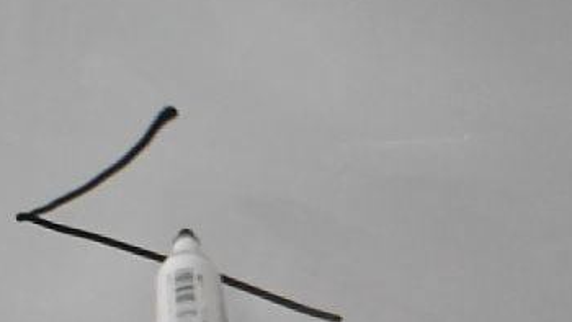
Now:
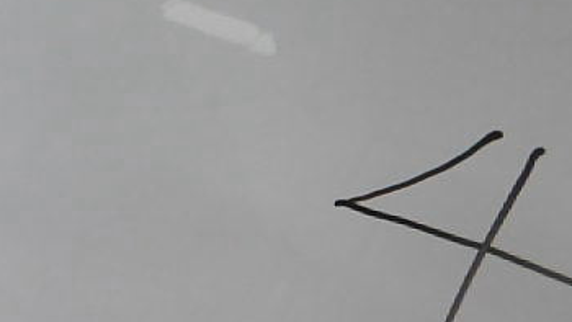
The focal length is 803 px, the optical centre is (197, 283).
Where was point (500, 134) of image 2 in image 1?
[174, 111]
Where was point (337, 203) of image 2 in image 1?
[19, 217]
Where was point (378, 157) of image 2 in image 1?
[46, 155]
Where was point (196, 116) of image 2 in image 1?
out of view
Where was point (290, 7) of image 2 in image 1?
out of view
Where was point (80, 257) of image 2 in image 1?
out of view
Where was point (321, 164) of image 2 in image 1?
out of view
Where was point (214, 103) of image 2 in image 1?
out of view
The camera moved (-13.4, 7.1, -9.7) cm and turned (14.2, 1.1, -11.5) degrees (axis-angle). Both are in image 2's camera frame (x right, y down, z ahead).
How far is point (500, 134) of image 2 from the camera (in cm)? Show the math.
In image 1: (174, 111)
Lens distortion: small
Without the rotation = (174, 111) rotated by (-14.2, -1.1, 11.5) degrees = (174, 309)
Disparity in x = 174 - 500 = -326 px
Pixels from centre = 174 - 197 = -23 px
Depth = (focal length * move right - pixels from centre * move ahead) / disparity = (803 * (-13.4) - (-23) * (-9.7)) / (-326) = (-10760.2 - 223.1) / (-326) = -10983.3 / (-326) = 33.7 cm
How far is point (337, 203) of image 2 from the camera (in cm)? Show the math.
In image 1: (19, 217)
Lens distortion: small
Without the rotation = (19, 217) rotated by (-14.2, -1.1, 11.5) degrees = (-1, 380)
Disparity in x = -1 - 337 = -338 px
Pixels from centre = -1 - 197 = -198 px
Depth = (focal length * move right - pixels from centre * move ahead) / disparity = (803 * (-13.4) - (-198) * (-9.7)) / (-338) = (-10760.2 - 1920.6) / (-338) = -12680.8 / (-338) = 37.5 cm
